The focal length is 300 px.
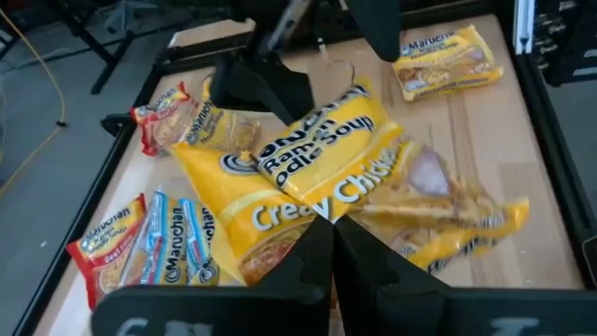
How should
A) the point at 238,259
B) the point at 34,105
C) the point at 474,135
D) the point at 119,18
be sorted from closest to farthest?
the point at 238,259 → the point at 474,135 → the point at 34,105 → the point at 119,18

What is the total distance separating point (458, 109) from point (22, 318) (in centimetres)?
73.5

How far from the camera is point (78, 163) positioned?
2.227 m

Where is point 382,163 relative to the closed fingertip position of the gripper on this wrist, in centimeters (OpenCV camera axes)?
(2.5, -2.2, 1.8)

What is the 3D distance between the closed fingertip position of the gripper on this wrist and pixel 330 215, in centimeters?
0.3

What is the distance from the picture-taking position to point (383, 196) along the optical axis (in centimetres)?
12.0

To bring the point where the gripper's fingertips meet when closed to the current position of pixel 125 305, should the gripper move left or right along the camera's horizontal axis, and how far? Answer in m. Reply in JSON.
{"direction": "left", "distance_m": 0.031}

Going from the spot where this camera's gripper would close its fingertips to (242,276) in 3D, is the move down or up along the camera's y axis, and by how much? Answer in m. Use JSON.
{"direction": "down", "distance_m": 0.020}

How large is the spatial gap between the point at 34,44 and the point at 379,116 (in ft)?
17.103

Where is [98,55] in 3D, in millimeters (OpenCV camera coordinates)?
(-2094, -1191, 3083)

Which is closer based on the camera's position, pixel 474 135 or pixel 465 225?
pixel 465 225

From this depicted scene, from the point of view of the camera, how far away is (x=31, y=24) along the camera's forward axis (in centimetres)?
362.8

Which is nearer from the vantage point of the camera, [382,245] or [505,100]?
[382,245]

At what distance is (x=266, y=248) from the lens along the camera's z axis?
0.111 metres

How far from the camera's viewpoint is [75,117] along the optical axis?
2.600m

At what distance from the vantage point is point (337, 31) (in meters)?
0.584

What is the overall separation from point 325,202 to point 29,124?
370.4 cm

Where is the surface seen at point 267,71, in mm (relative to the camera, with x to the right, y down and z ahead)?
(-24, -69, 209)

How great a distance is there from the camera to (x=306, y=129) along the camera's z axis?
0.136 metres

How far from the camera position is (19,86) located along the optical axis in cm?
330.4

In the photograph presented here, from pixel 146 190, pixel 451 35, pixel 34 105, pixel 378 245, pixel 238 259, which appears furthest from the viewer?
pixel 34 105

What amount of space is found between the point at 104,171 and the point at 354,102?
2.038 feet

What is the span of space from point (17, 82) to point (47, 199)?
7.370ft

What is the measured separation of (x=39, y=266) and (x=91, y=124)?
1173mm

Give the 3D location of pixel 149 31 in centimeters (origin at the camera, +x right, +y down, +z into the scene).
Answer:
(-155.1, -142.9, 306.3)

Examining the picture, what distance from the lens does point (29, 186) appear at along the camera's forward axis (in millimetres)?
2263

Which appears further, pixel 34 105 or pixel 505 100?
pixel 34 105
